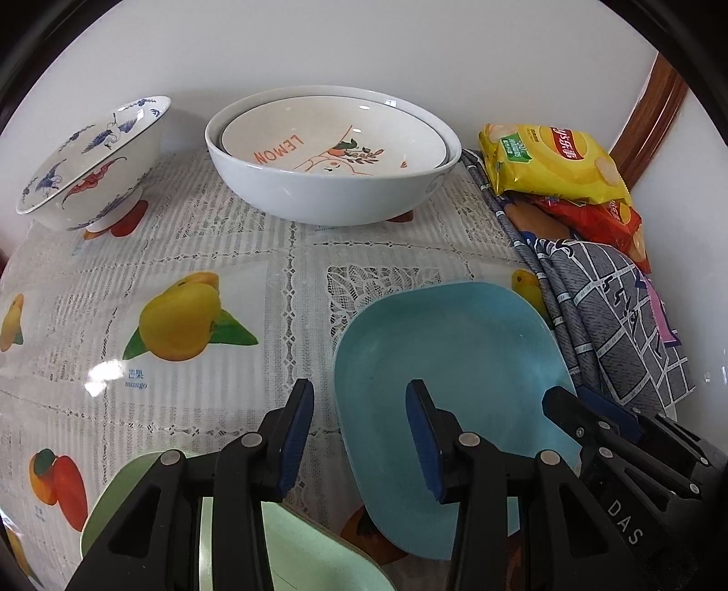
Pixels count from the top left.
Question: What's the distance to pixel (360, 156) from the camera position?
Options: 429 millimeters | 237 millimeters | 130 millimeters
Answer: 237 millimeters

Question: How far into the scene is pixel (334, 277), counting from the camera?
Options: 276 millimeters | 434 millimeters | 176 millimeters | 683 millimeters
Answer: 176 millimeters

Question: From where this photo was taken, how far away is pixel (552, 215)?
Options: 1251 millimeters | 118 millimeters | 570 millimeters | 260 millimeters
Answer: 260 millimeters

Question: Work out how far pixel (233, 120) is from the camera's viewpoint.
Options: 173 millimeters | 80 millimeters
Answer: 173 millimeters

